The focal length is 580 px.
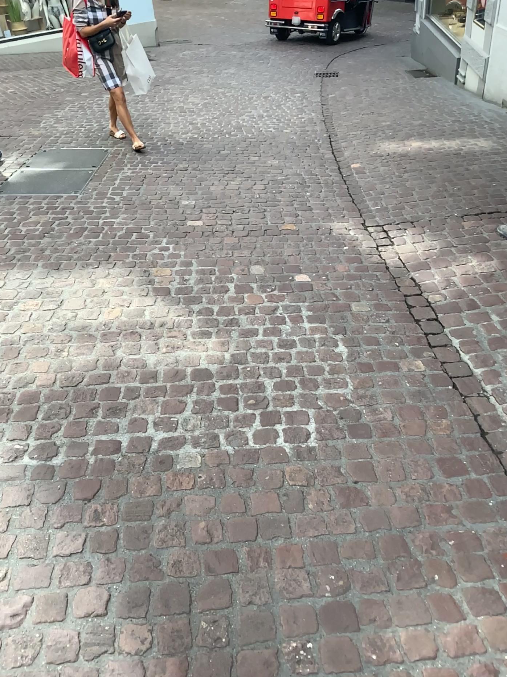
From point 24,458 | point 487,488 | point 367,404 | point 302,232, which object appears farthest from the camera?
point 302,232

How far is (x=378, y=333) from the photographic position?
2.67m

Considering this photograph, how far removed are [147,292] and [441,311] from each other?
1484 mm

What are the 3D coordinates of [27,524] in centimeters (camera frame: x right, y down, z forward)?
(-69, 56, 178)

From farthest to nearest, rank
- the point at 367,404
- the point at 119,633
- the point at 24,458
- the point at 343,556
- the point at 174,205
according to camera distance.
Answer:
the point at 174,205 > the point at 367,404 > the point at 24,458 > the point at 343,556 > the point at 119,633

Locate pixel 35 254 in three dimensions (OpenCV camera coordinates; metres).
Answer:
(-1.29, -0.50, 3.42)

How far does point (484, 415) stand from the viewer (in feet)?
7.19

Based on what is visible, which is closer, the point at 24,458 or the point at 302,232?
the point at 24,458

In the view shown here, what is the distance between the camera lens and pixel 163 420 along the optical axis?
2.18 meters

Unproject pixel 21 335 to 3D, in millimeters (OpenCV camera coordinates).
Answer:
(-1066, -12, 2671)

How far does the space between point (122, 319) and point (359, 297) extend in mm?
1187

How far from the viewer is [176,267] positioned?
3.26 metres

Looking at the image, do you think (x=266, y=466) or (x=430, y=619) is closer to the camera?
(x=430, y=619)

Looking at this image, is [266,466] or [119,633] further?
[266,466]

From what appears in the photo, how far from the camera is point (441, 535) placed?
1736mm

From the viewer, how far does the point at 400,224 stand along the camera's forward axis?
12.3 ft

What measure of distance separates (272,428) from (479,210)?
8.21 feet

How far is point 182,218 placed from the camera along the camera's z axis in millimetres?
3888

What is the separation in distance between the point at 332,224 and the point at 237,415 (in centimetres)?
198

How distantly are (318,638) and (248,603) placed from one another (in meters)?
0.20

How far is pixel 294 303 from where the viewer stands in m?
2.91

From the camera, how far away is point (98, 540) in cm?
173

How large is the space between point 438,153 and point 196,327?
3286mm
